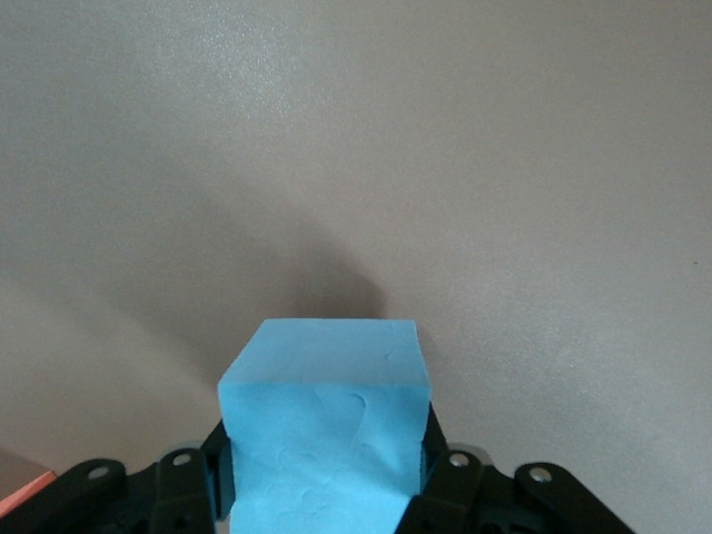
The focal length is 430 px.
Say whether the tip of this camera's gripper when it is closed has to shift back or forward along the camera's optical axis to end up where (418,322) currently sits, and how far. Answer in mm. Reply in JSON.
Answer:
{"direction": "forward", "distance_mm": 36}

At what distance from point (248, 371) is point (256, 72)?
0.416 ft

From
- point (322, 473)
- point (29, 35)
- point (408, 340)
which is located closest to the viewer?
point (322, 473)

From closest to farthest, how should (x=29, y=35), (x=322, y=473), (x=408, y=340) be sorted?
(x=322, y=473) < (x=408, y=340) < (x=29, y=35)

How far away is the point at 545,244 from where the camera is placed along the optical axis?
0.641 ft

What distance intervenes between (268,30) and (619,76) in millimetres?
151

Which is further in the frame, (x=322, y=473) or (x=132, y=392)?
(x=132, y=392)

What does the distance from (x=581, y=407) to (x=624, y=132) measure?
129 mm

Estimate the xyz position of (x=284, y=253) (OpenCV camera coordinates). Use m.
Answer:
(-0.034, -0.008, 0.195)

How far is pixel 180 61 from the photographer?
181 mm

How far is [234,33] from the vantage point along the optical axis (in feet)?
0.589

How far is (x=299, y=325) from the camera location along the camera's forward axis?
16.6 centimetres

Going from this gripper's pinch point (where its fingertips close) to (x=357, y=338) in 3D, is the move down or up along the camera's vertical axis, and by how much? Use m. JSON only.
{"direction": "up", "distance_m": 0.038}

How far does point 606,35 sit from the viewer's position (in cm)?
18.1

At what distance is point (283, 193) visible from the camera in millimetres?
190

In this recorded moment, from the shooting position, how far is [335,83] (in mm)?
183

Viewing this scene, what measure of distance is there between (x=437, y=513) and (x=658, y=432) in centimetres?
18.4

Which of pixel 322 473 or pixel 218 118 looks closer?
pixel 322 473

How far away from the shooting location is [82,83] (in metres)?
0.182

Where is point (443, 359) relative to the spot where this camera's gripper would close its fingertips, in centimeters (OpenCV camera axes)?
(5.0, -2.1, 4.0)

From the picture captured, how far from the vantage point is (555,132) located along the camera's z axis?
7.38 inches

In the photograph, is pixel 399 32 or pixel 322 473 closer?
pixel 322 473

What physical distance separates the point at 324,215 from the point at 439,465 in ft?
0.382

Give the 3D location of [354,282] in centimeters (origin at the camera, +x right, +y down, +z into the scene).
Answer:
(-0.2, 0.5, 19.7)

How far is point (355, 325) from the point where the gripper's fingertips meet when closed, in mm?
42

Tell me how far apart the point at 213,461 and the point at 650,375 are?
201 mm

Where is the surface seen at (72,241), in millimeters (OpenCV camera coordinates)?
(-129, -13, 193)
